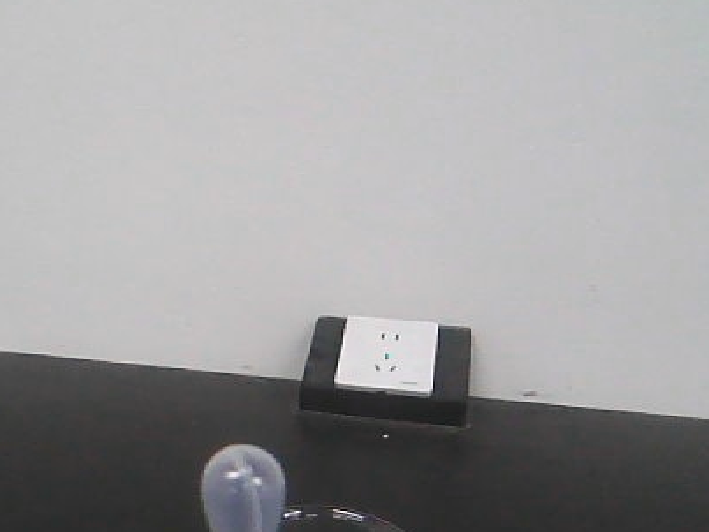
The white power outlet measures 8 cm across.
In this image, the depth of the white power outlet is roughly 80 cm.
